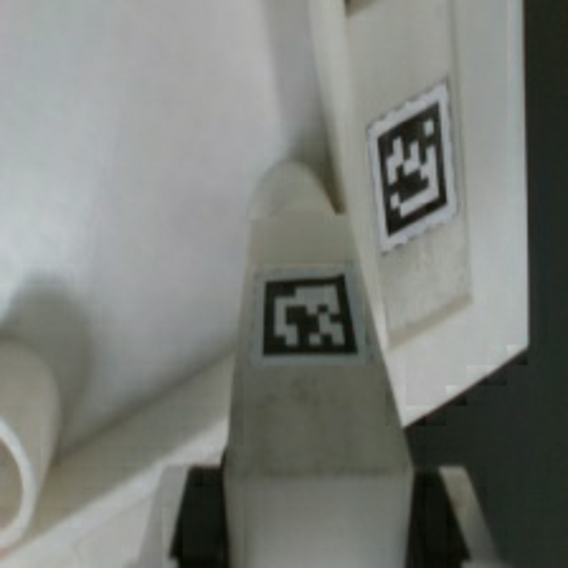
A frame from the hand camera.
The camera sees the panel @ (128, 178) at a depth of 14.3 cm.
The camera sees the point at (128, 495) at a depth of 14.4 cm.
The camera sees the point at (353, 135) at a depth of 12.3 cm.
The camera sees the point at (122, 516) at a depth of 14.5 cm.
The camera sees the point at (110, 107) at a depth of 13.7 cm.
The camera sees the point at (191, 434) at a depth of 14.5 cm.
